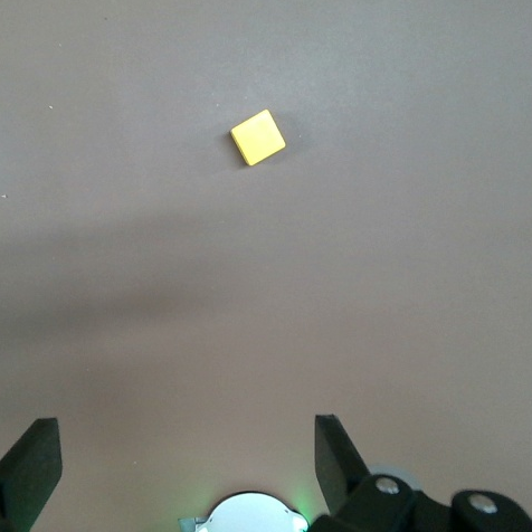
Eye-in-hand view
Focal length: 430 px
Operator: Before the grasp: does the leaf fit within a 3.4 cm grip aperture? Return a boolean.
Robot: I'd need a view that shows the leaf, and this one doesn't.
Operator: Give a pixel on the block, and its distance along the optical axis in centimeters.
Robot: (256, 139), 52.8 cm
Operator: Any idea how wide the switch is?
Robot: I can't tell, because I don't see any switch.
